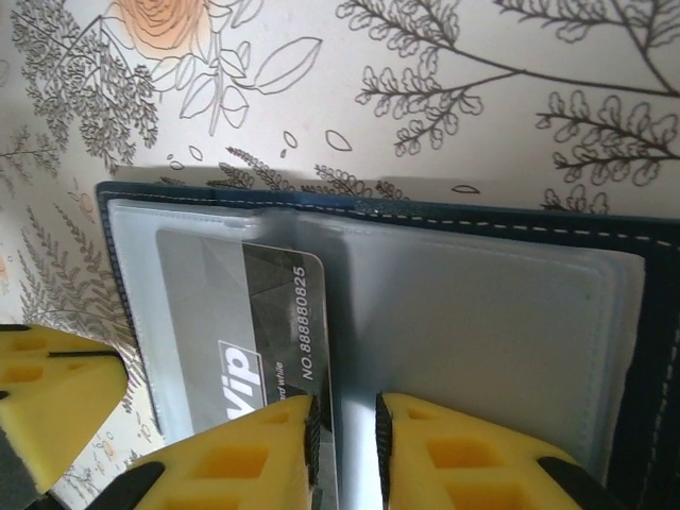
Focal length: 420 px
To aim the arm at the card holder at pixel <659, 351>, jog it 4.8 cm right and 3.1 cm up.
